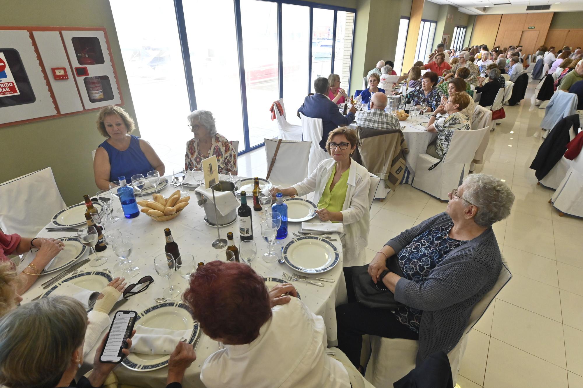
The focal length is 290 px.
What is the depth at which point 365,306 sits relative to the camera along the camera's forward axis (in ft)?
5.65

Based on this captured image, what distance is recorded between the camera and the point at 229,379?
36.4 inches

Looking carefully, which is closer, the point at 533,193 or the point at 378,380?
the point at 378,380

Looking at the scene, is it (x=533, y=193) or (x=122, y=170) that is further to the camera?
(x=533, y=193)

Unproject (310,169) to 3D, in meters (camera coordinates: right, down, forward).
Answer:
(0.28, -0.37, 4.33)

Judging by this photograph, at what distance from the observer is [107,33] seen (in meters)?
3.12

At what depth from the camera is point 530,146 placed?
586cm

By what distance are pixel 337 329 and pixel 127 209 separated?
1.56 metres

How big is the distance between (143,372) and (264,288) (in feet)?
1.93

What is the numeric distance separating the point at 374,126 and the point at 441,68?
5.85 metres

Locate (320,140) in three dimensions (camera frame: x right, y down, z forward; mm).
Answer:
(411, -760, 4098)

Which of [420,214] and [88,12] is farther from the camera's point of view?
[420,214]

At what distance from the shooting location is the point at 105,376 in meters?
1.04

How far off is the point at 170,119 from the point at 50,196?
2.90 m

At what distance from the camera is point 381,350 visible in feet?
5.42

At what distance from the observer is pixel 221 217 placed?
1806mm

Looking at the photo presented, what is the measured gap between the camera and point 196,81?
15.1 ft

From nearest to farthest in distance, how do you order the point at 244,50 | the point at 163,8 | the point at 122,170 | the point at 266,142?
the point at 122,170 < the point at 266,142 < the point at 163,8 < the point at 244,50

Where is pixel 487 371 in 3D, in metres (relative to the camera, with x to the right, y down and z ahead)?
(1.32, 1.20, 1.95)

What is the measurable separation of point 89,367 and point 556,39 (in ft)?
84.2

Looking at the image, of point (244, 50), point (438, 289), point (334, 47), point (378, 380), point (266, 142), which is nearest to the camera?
point (438, 289)

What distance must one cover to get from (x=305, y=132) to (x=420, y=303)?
3.26 m

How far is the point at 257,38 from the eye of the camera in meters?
5.41
